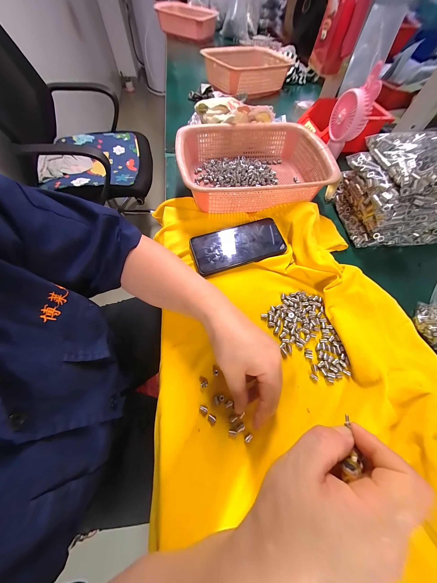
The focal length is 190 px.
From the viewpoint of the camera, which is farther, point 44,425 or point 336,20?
point 336,20

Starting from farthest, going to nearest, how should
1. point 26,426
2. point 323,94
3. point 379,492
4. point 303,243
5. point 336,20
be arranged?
1. point 323,94
2. point 336,20
3. point 303,243
4. point 26,426
5. point 379,492

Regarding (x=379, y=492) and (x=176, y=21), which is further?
(x=176, y=21)

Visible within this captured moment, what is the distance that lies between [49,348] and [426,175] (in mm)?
508

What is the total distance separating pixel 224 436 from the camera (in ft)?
0.730

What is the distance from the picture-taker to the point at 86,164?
92.2 centimetres

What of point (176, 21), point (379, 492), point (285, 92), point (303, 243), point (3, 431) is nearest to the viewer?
point (379, 492)

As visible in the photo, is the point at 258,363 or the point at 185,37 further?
the point at 185,37

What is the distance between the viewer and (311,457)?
0.126 meters

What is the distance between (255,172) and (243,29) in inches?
48.86

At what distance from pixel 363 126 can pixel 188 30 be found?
3.828ft

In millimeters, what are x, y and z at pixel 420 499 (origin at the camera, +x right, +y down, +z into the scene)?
(109, 113, 101)

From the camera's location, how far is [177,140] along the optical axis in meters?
0.360

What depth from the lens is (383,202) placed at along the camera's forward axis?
0.956 feet

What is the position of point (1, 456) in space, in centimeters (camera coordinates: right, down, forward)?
(-16.3, 12.4, 14.1)

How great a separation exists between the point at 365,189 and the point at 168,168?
0.414 metres

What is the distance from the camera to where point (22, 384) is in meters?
0.157

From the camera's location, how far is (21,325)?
15.5 cm

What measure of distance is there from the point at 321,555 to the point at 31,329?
249 mm

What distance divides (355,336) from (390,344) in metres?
0.054

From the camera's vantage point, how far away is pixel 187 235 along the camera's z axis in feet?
1.169

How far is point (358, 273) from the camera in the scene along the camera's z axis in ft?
1.008

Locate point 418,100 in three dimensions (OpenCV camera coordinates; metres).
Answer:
(0.317, -0.302, 0.295)
